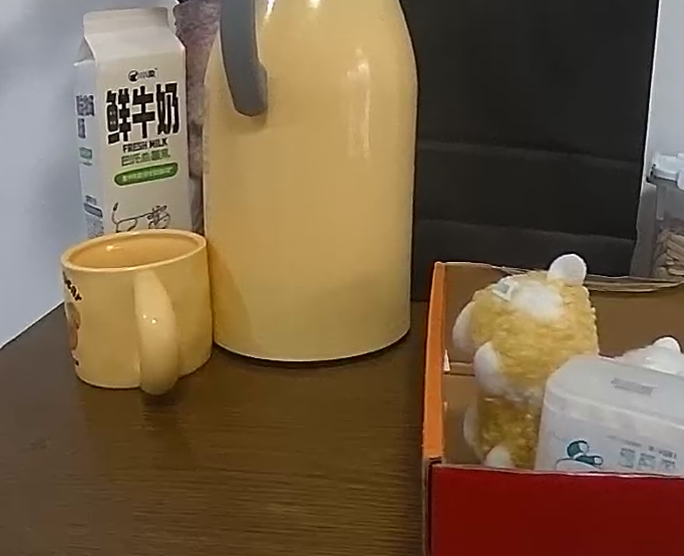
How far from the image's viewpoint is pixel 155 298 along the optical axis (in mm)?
411

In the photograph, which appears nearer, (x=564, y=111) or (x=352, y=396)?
(x=352, y=396)

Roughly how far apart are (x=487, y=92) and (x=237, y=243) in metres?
0.228

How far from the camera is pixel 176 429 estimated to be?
40.0 cm

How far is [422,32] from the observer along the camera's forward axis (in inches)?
22.02

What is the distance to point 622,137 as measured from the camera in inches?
20.97

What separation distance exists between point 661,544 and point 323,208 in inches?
11.46

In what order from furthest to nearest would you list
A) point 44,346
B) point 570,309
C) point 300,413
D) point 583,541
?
1. point 44,346
2. point 300,413
3. point 570,309
4. point 583,541

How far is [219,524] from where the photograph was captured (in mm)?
316

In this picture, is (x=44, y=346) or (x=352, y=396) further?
(x=44, y=346)

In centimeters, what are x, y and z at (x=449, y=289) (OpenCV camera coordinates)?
(6.3, 0.7, 43.7)

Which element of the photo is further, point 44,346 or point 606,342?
point 44,346

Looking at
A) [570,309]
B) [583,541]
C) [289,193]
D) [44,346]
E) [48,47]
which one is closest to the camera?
[583,541]

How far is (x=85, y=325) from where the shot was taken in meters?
0.442

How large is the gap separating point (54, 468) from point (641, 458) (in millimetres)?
289

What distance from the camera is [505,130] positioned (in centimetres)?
55.8

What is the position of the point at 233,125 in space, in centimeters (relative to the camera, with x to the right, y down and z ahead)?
(-6.7, -9.3, 44.7)

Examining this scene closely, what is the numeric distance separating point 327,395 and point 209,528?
138mm

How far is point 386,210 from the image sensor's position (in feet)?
1.570

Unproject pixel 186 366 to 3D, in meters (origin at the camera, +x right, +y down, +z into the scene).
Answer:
(-0.099, 0.053, 0.464)

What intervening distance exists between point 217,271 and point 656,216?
349 millimetres

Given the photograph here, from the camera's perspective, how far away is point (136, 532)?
31.1cm

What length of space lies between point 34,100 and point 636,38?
0.593 m
